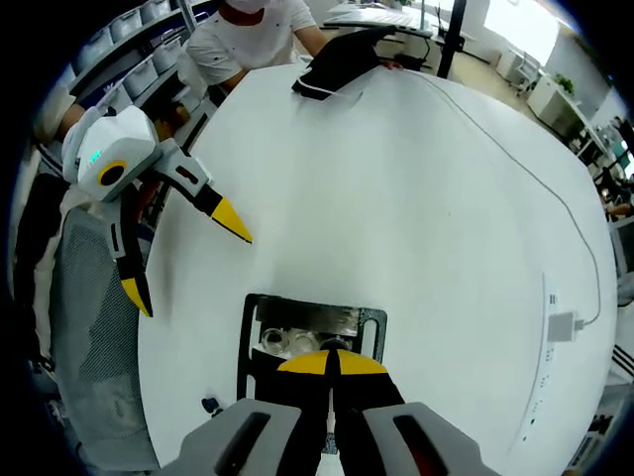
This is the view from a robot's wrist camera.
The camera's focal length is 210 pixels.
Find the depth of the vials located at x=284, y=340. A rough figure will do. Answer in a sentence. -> The vials located at x=284, y=340 is at a depth of 14 cm.
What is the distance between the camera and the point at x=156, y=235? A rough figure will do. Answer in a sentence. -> From the lens, the point at x=156, y=235 is about 23 cm away.
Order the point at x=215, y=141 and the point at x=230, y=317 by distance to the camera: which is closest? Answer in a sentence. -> In this photo, of the point at x=215, y=141 and the point at x=230, y=317, the one closer to the camera is the point at x=230, y=317.
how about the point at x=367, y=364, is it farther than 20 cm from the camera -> No.
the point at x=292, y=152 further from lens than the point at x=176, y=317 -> Yes.
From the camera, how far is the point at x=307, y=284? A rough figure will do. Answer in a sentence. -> The z-distance from the camera to the point at x=307, y=284 is 20 cm.
